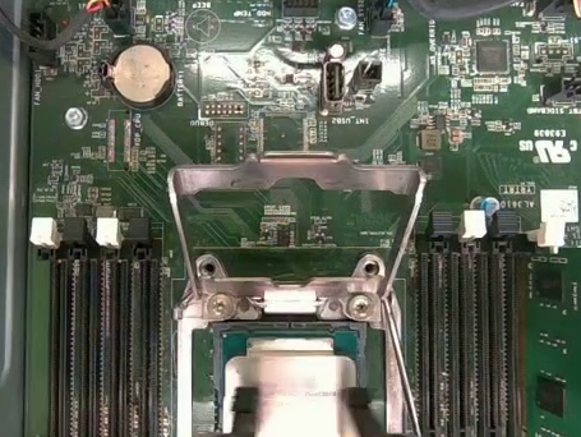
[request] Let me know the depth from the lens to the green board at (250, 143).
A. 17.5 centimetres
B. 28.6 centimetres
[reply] A. 17.5 centimetres
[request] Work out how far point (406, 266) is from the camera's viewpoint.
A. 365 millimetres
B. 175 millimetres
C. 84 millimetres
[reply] B. 175 millimetres
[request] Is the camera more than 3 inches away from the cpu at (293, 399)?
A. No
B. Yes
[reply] B. Yes
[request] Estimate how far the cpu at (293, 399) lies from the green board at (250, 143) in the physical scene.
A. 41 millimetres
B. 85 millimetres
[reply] B. 85 millimetres
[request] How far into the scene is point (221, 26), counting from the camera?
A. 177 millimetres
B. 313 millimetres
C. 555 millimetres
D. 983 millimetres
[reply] A. 177 millimetres
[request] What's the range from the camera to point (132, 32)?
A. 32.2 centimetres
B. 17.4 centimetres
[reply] B. 17.4 centimetres
